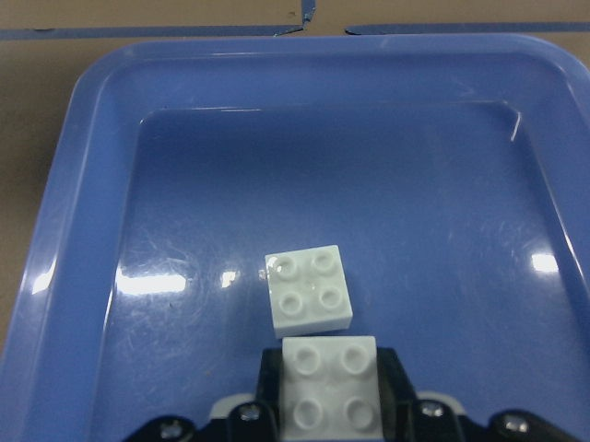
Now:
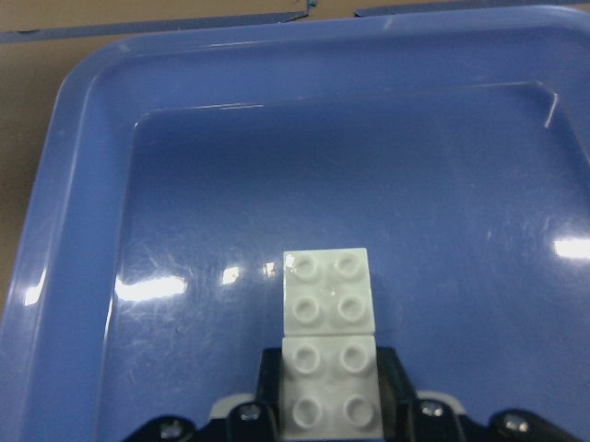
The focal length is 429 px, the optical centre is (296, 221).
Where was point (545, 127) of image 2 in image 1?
[511, 141]
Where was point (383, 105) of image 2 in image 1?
[365, 115]
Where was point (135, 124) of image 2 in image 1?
[141, 121]
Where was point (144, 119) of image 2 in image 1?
[149, 116]
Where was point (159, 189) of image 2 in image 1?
[160, 180]
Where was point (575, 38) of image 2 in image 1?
[537, 64]
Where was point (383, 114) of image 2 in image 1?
[365, 123]
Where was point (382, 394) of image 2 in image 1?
on the gripper
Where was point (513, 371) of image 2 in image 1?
[463, 352]
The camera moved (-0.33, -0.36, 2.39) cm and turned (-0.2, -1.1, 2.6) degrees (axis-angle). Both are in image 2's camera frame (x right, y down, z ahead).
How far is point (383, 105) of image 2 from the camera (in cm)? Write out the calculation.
Match in image 1: (365, 115)
Lens distortion: small
Without the rotation = (365, 115) rotated by (0.2, 1.1, -2.6) degrees = (369, 110)
Shift in x = 369 - 383 = -14 px
Pixels from centre = 369 - 296 = 73 px
Depth = (focal length · move right - pixels from centre · move ahead) / shift = (429 · (-0.33) - 73 · 2.39) / (-14) = (-141.57 - 174.47) / (-14) = -316.04 / (-14) = 22.6 cm
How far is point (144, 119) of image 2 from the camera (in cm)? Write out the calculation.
Match in image 1: (149, 116)
Lens distortion: small
Without the rotation = (149, 116) rotated by (0.2, 1.1, -2.6) degrees = (153, 122)
Shift in x = 153 - 144 = 9 px, too small to triangulate
Depth ≈ 22.2 cm
